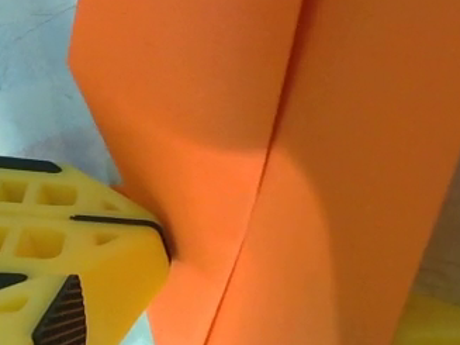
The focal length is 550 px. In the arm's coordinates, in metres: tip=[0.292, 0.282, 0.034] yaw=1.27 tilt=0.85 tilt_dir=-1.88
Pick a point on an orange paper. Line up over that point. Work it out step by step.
Orange paper: at (293, 137)
Where the gripper would land: (270, 250)
Gap right in the picture ~ 0.002 m
Gap up in the picture ~ 0.025 m
Picture right, in the arm's axes = (cos(yaw), sin(yaw)) = (cos(1.27), sin(1.27)) = (0.296, 0.955)
Picture up, in the arm's axes = (-sin(yaw), cos(yaw)) = (-0.955, 0.296)
Move = gap right * picture right + gap up * picture up = 0.002 * (0.296, 0.955) + 0.025 * (-0.955, 0.296) = (-0.023, 0.009) m
Goal = tip + move = (0.292, 0.282) + (-0.023, 0.009) = (0.269, 0.291) m
Distance to move = sqrt((-0.023)**2 + 0.009**2) = 0.025 m
Already lined up (within 0.02 m)? 0.025 >= 0.02, so no
